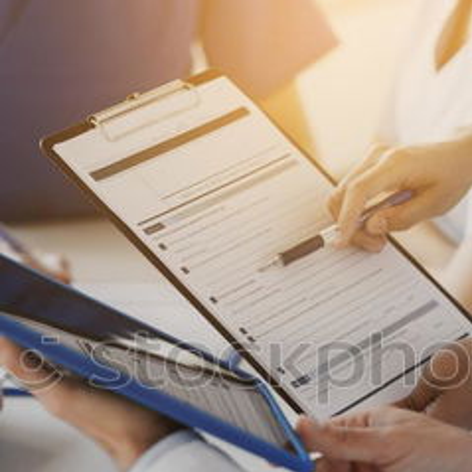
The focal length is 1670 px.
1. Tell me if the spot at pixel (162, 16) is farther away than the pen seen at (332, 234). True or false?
True.
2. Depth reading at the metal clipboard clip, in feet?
Approx. 5ft.
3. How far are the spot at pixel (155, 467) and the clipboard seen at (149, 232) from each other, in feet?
Approx. 1ft.
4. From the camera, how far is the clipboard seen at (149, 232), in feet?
Approx. 4ft.
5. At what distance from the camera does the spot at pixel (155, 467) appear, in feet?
Approx. 4ft.
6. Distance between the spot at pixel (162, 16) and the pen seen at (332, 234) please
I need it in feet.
Approx. 2ft.
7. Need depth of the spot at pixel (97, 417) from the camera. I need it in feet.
Approx. 4ft.
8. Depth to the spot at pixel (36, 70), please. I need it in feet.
Approx. 6ft.
